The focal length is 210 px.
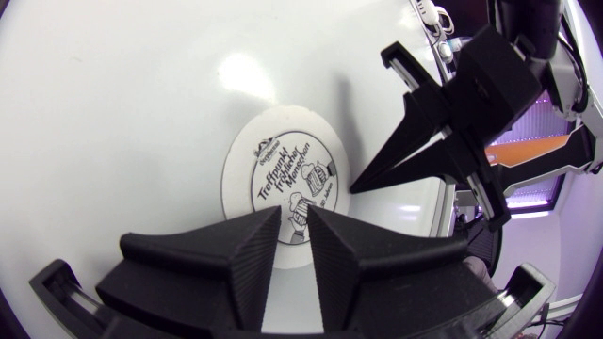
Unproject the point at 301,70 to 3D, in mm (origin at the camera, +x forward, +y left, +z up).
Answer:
(142, -7, 58)

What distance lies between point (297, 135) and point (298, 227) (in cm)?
5.7

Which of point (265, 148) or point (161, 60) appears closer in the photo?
point (161, 60)

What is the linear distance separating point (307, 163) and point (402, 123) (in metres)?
0.07

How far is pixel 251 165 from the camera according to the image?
0.11m

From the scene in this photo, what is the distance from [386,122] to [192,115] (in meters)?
0.20

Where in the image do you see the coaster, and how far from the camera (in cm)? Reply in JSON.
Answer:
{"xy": [273, 169], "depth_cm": 12.0}

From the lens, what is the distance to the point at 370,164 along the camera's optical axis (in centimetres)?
14.3

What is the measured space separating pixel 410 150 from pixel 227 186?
0.12 metres

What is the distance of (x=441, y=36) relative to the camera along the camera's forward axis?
2.301ft

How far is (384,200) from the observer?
0.20m

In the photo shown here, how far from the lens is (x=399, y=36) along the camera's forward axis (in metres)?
0.32

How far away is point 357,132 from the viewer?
17.8 centimetres

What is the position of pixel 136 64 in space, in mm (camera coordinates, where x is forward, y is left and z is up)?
(74, 73, 41)

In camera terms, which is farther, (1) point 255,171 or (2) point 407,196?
(2) point 407,196

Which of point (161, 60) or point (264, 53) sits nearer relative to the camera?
point (161, 60)

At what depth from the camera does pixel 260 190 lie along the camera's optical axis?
0.370ft

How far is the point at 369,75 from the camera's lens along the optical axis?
20.8cm
